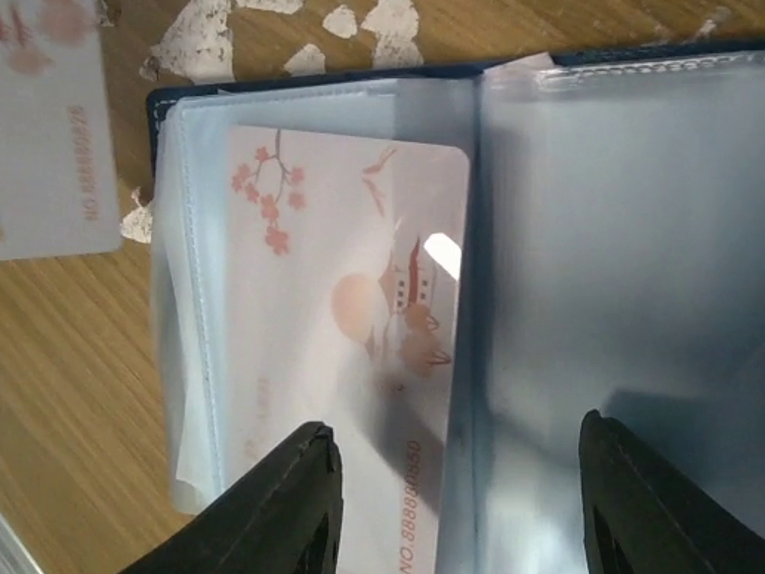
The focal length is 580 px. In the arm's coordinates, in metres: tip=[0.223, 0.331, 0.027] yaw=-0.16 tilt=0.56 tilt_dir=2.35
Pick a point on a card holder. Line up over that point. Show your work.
Card holder: at (693, 222)
Spot straight below the gripper: (476, 438)
Error right in the image: about 0.033 m
Error up in the image: about 0.038 m
Image right, in the arm's axes = (cos(yaw), sin(yaw)) = (cos(-0.16), sin(-0.16)) = (0.987, -0.159)
Image up, in the arm's axes = (-sin(yaw), cos(yaw)) = (0.159, 0.987)
Move = error right * image right + error up * image up = 0.033 * (0.987, -0.159) + 0.038 * (0.159, 0.987) = (0.039, 0.032) m
New position = tip + move = (0.223, 0.331) + (0.039, 0.032) = (0.262, 0.363) m
Length of the move = sqrt(0.039^2 + 0.032^2) = 0.050 m
Lined up before the move (within 0.02 m)? 0.050 >= 0.02, so no
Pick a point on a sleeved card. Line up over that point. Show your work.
Sleeved card: at (345, 340)
Spot straight below the gripper: (476, 438)
Error right in the image: about -0.024 m
Error up in the image: about 0.015 m
Image right, in the arm's axes = (cos(yaw), sin(yaw)) = (cos(-0.16), sin(-0.16)) = (0.987, -0.159)
Image up, in the arm's axes = (-sin(yaw), cos(yaw)) = (0.159, 0.987)
Move = error right * image right + error up * image up = -0.024 * (0.987, -0.159) + 0.015 * (0.159, 0.987) = (-0.021, 0.019) m
New position = tip + move = (0.223, 0.331) + (-0.021, 0.019) = (0.202, 0.350) m
Length of the move = sqrt((-0.021)^2 + 0.019^2) = 0.028 m
Lined up before the move (within 0.02 m)? 0.028 >= 0.02, so no
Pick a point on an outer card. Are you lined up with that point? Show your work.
Outer card: at (42, 119)
Spot straight below the gripper: (476, 438)
Error right in the image: about -0.081 m
Error up in the image: about 0.057 m
Image right, in the arm's axes = (cos(yaw), sin(yaw)) = (cos(-0.16), sin(-0.16)) = (0.987, -0.159)
Image up, in the arm's axes = (-sin(yaw), cos(yaw)) = (0.159, 0.987)
Move = error right * image right + error up * image up = -0.081 * (0.987, -0.159) + 0.057 * (0.159, 0.987) = (-0.071, 0.069) m
New position = tip + move = (0.223, 0.331) + (-0.071, 0.069) = (0.152, 0.400) m
Length of the move = sqrt((-0.071)^2 + 0.069^2) = 0.099 m
Lined up (within 0.02 m)? 0.099 >= 0.02, so no
